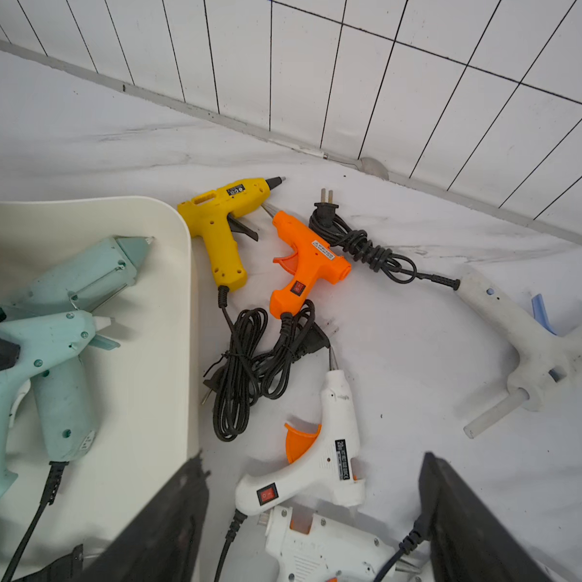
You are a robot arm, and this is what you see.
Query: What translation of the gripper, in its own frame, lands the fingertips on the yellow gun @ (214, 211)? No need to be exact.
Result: Left by 12 cm, up by 0 cm, forward by 29 cm.
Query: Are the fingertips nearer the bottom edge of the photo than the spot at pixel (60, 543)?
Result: Nope.
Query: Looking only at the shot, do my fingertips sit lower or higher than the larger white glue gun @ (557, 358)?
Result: Lower.
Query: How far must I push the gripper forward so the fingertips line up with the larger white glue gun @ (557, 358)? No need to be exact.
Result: About 20 cm.
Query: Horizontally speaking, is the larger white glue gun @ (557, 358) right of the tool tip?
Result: Yep.
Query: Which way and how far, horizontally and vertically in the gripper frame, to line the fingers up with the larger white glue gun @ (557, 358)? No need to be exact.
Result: Right by 24 cm, down by 11 cm.
